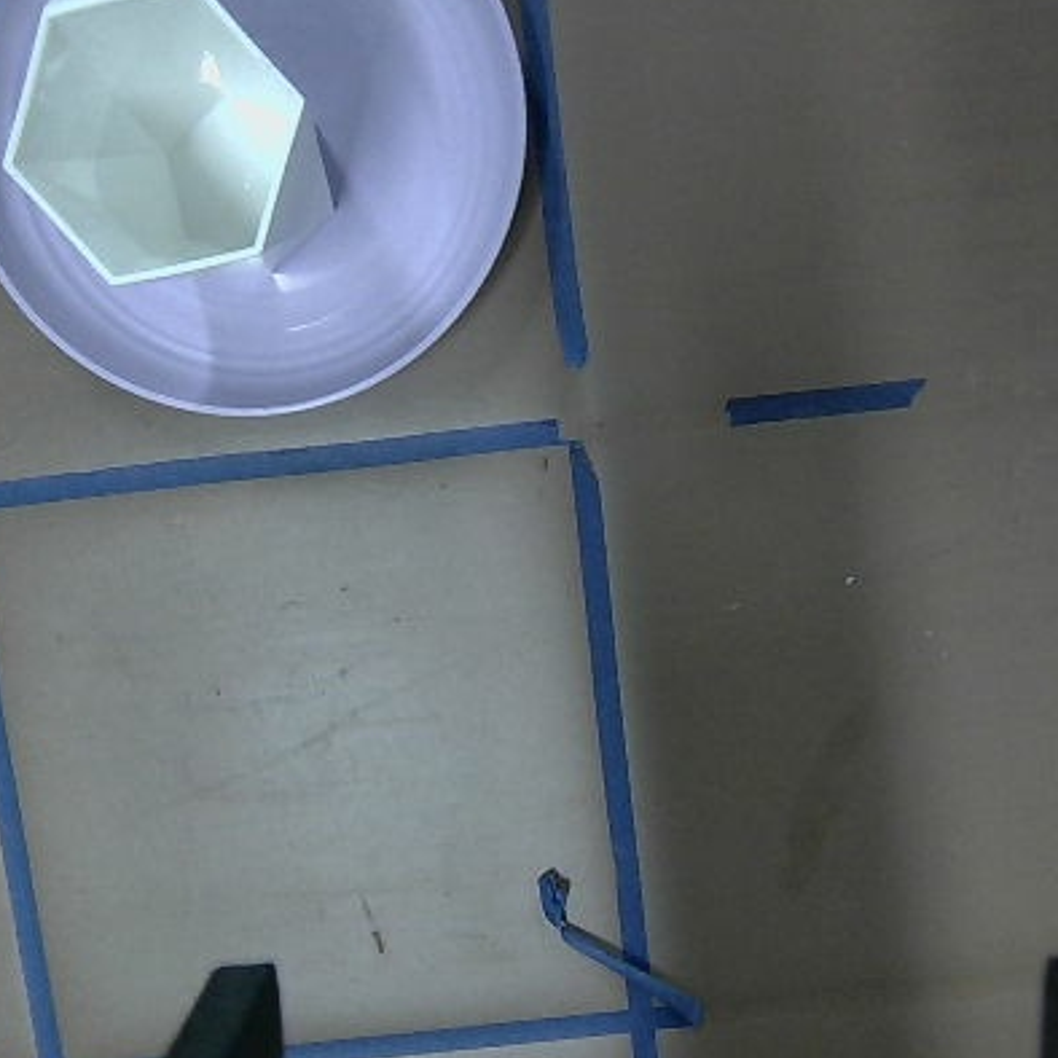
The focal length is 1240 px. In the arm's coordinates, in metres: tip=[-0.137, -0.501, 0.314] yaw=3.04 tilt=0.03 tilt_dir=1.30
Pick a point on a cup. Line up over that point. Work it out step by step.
Cup: at (159, 132)
Spot straight below the gripper: (608, 565)
Gap right in the picture ≈ -0.156 m
Gap up in the picture ≈ 0.158 m
Picture right, in the arm's axes = (cos(yaw), sin(yaw)) = (cos(3.04), sin(3.04)) = (-0.995, 0.101)
Picture up, in the arm's axes = (-sin(yaw), cos(yaw)) = (-0.101, -0.995)
Move = gap right * picture right + gap up * picture up = -0.156 * (-0.995, 0.101) + 0.158 * (-0.101, -0.995) = (0.139, -0.173) m
Target = tip + move = (-0.137, -0.501) + (0.139, -0.173) = (0.002, -0.674) m
Length of the move = sqrt(0.139^2 + (-0.173)^2) = 0.222 m
Lined up already (within 0.02 m)? 0.222 >= 0.02, so no
